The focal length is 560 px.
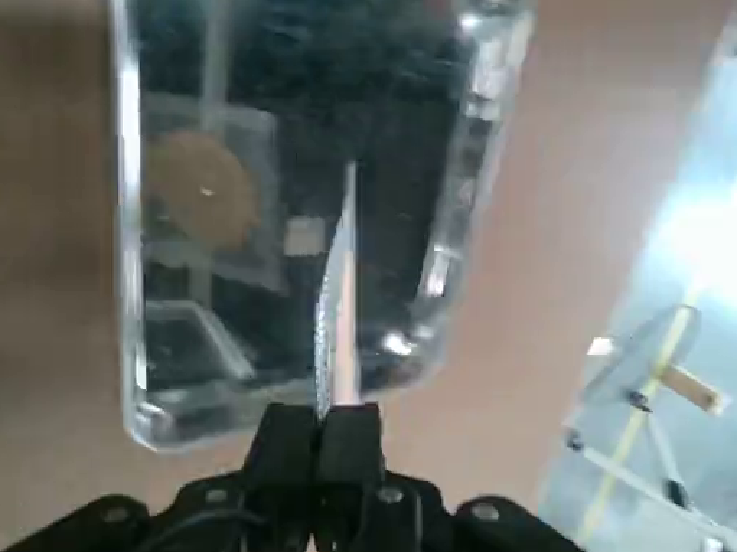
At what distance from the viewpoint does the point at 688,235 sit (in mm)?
2358

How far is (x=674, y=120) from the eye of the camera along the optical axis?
437 millimetres

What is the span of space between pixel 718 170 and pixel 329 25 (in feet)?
8.171

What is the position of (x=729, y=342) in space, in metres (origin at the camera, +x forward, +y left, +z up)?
(3.010, -1.927, -0.353)

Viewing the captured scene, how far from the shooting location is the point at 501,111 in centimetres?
32.1

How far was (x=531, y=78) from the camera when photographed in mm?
340

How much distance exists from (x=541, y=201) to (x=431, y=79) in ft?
0.460

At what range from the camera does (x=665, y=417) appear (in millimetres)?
2971

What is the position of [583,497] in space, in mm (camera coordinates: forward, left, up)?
(2388, -905, -936)

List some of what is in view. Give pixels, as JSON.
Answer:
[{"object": "mesh", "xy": [336, 283]}]

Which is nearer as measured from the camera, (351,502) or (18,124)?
(351,502)

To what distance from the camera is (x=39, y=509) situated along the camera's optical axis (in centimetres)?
29.7

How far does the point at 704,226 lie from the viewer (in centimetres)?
239.3

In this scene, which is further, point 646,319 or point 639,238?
point 646,319

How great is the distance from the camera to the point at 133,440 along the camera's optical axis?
309mm

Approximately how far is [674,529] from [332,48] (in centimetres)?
238.3

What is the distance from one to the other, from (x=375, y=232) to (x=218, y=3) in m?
0.152

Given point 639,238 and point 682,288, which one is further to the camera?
point 682,288
